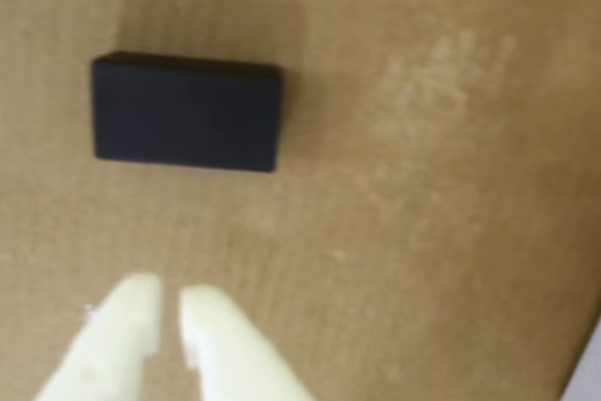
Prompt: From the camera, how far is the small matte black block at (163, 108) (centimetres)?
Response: Approximately 17.7 centimetres.

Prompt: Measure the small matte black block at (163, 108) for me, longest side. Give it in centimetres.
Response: I'd put the small matte black block at (163, 108) at 3.4 centimetres.

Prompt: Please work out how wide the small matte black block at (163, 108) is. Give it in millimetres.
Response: Maybe 20 millimetres.

